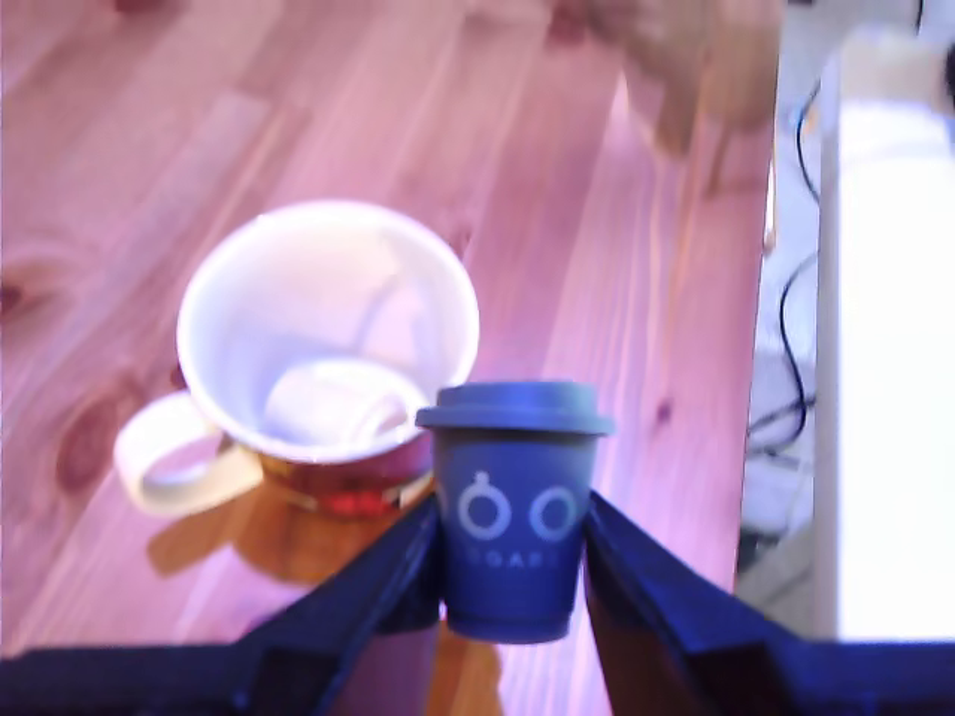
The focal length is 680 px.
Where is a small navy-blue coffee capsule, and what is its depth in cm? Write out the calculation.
Position in the image: (515, 509)
Edge pixels: (513, 383), (520, 644)
Apparent span = sqrt((520 - 513)**2 + (644 - 383)**2) = 261 px
Real span ~ 4.1 cm
Distance from the camera = focal length * real span / apparent span = 680 * 4.1 / 261 = 10.7 cm
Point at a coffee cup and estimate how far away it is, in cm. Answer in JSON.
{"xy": [240, 261], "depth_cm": 19.7}
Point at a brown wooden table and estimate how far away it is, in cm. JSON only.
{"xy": [297, 103], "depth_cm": 34.4}
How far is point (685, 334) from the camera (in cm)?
29.6
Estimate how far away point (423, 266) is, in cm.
20.5
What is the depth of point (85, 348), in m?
0.267
